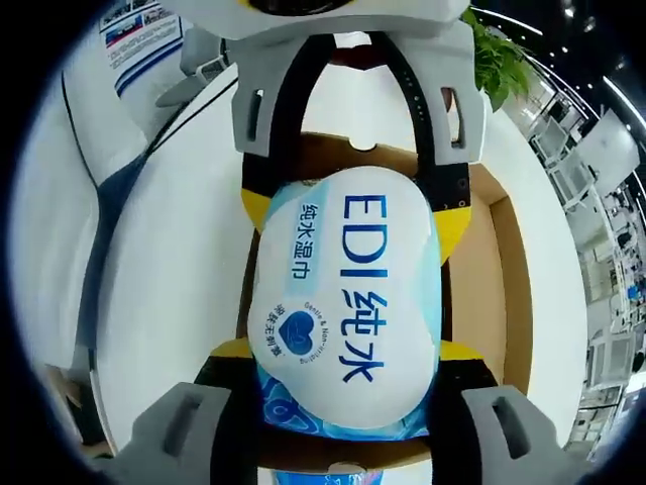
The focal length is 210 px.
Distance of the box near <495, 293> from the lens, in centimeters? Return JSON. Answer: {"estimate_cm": 19.3}
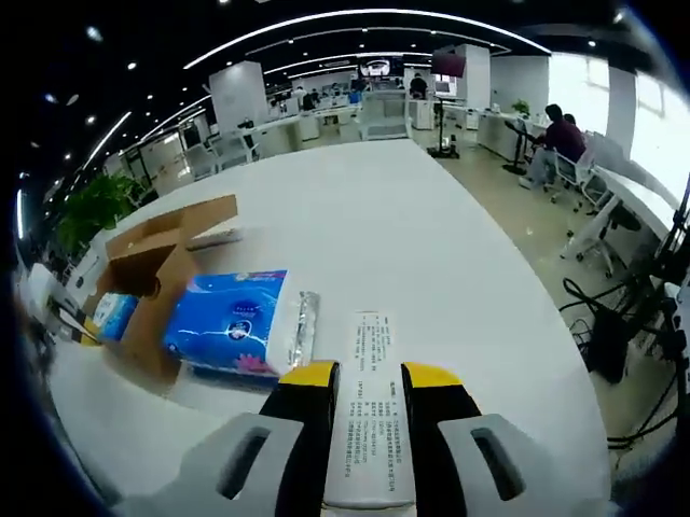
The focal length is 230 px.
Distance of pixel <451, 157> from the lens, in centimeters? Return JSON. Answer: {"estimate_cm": 290.5}
